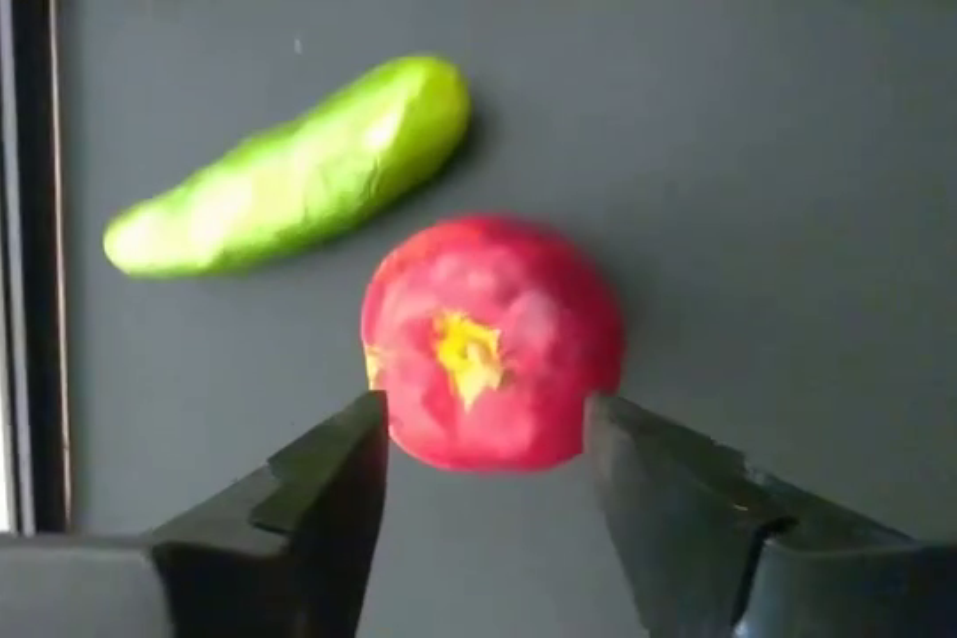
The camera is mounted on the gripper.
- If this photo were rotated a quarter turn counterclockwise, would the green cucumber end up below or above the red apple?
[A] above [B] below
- [B]
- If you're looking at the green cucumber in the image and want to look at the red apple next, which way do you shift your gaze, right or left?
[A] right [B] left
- [A]
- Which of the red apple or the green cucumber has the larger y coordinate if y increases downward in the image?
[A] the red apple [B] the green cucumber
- [A]
